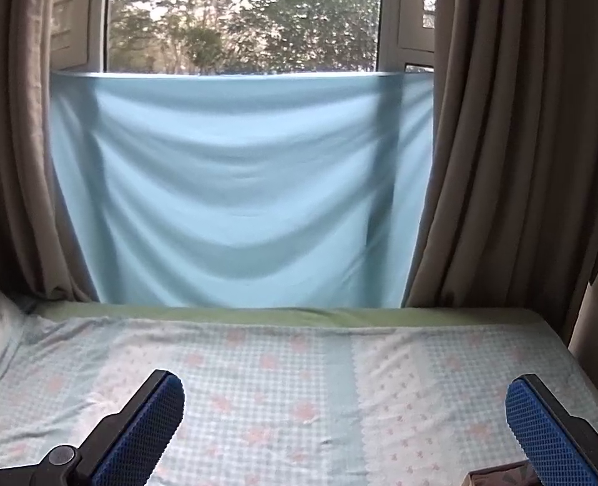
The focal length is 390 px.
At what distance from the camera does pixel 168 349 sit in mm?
888

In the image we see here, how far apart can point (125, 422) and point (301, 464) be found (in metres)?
0.63

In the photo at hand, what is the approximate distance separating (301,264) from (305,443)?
661 mm

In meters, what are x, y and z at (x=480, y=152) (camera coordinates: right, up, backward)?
(0.443, 0.231, -0.861)

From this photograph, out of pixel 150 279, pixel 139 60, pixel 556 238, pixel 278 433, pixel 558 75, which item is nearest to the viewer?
pixel 278 433

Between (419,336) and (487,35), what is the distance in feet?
2.50

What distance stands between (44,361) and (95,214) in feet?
1.78

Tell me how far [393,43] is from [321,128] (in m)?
0.33

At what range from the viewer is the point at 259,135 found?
1081 mm

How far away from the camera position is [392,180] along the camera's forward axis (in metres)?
1.12

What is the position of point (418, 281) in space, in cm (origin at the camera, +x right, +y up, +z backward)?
(33.7, -10.6, -105.0)

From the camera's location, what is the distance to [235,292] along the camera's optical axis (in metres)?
1.28

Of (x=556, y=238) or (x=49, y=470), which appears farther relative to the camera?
(x=556, y=238)

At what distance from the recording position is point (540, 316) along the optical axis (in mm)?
963

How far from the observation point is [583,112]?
2.553ft

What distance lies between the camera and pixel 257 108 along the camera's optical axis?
1053mm

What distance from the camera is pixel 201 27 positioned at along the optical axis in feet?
3.25

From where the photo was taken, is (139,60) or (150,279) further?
(150,279)

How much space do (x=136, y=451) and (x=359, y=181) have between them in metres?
1.09

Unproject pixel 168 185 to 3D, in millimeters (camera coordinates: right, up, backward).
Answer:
(-409, 180, -1146)

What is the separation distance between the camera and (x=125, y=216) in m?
1.19

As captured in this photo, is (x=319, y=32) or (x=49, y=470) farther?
(x=319, y=32)

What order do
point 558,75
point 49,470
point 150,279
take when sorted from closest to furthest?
point 49,470 < point 558,75 < point 150,279
